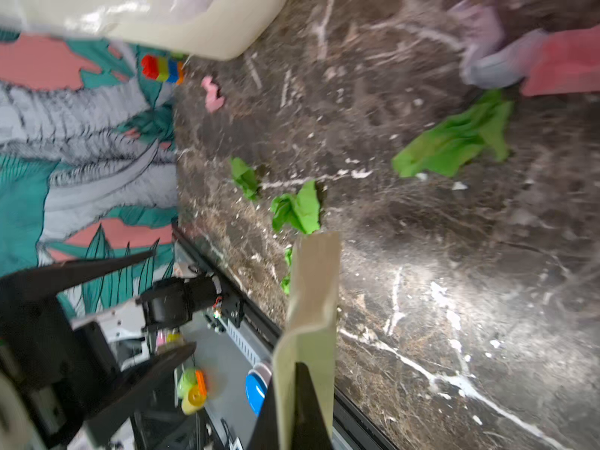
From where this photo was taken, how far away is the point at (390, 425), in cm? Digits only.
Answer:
26.7
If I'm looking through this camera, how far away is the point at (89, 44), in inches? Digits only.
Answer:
20.5
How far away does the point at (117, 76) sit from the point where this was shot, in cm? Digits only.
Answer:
56.6
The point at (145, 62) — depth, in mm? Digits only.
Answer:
492
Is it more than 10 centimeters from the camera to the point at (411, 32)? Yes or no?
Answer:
yes
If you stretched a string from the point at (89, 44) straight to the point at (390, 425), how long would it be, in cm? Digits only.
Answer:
81.3
